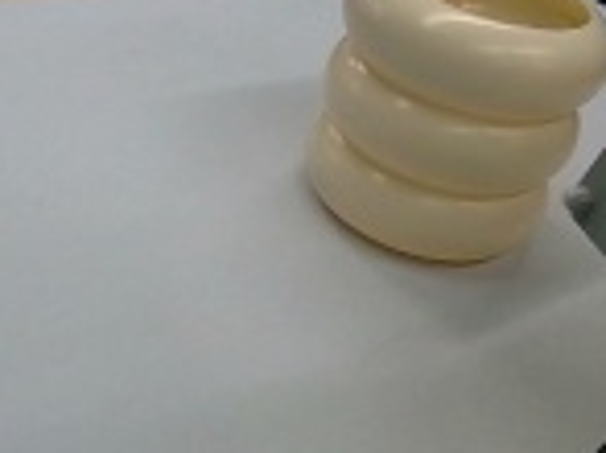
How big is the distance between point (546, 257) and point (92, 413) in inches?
8.29

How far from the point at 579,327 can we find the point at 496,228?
0.050 m

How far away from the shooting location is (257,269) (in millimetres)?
334

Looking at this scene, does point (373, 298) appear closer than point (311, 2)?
Yes

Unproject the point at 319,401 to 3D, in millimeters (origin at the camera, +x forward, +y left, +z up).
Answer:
(286, -5, -56)

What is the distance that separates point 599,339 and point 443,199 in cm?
8.3

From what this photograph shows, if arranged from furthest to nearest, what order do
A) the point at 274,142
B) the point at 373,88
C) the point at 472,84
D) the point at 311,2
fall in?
1. the point at 311,2
2. the point at 274,142
3. the point at 373,88
4. the point at 472,84

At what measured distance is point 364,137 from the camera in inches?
13.24

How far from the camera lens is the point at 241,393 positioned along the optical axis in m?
0.282

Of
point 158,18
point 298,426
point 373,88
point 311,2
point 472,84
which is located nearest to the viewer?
point 298,426

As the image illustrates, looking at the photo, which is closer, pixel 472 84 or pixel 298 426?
pixel 298 426

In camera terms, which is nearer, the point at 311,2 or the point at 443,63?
the point at 443,63

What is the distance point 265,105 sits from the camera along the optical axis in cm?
44.0

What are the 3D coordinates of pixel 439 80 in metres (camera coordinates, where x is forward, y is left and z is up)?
(0.310, -0.047, 0.050)

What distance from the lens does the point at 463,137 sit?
31.8cm

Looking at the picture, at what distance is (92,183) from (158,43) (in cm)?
14.0

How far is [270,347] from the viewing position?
301 millimetres

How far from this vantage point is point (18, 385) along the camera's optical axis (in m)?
0.264

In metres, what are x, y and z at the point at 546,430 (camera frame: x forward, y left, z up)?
(0.298, -0.081, -0.068)

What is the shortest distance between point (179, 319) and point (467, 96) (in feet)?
0.408

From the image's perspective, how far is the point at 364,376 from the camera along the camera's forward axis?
0.300 meters

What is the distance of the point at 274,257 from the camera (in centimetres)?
34.2

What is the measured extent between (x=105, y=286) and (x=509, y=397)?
0.144m
